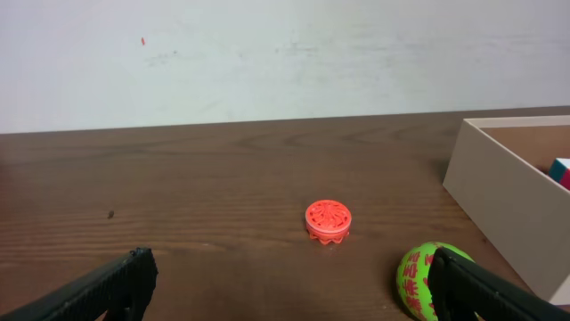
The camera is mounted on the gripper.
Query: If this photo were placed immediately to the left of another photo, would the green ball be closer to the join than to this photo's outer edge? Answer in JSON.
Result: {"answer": "yes"}
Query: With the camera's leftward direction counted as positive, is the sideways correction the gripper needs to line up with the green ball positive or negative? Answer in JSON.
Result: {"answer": "negative"}
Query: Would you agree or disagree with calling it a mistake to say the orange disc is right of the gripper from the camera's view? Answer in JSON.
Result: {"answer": "disagree"}
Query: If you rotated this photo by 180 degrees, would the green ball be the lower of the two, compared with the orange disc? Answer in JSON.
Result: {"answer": "no"}
